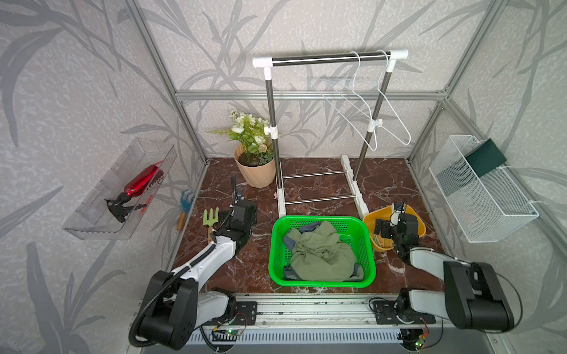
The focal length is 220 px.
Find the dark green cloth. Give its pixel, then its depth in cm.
(480, 160), 74.8 cm
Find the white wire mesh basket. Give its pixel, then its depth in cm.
(487, 213), 63.0 cm
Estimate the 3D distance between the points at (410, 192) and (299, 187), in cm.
55.9
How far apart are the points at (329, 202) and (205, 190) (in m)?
0.618
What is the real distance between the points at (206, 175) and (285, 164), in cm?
42.8
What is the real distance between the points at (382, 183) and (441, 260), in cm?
63.2
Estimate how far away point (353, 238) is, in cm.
91.9
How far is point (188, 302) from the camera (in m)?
0.413
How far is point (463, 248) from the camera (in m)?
0.890
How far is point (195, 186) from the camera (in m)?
1.169
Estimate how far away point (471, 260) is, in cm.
85.2
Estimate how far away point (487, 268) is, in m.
0.458
